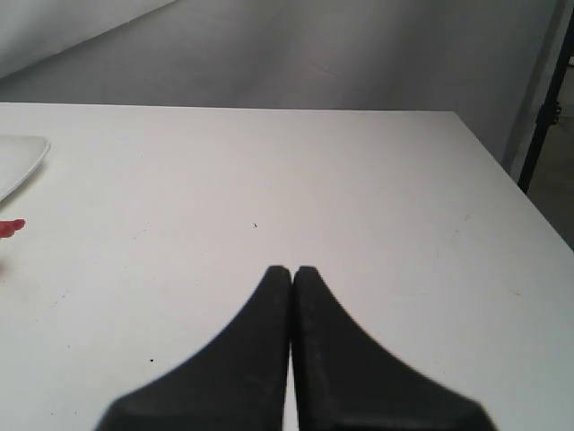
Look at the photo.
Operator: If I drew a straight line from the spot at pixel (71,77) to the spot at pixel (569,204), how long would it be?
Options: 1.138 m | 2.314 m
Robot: 1.138 m
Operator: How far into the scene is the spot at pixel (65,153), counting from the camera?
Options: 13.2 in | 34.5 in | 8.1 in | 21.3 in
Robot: 21.3 in
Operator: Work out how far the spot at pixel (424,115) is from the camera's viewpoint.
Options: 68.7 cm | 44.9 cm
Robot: 68.7 cm
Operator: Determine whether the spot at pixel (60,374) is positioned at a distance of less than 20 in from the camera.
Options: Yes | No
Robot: Yes
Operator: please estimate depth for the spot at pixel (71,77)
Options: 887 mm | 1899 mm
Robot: 887 mm
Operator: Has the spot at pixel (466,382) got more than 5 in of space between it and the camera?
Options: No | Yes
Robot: Yes
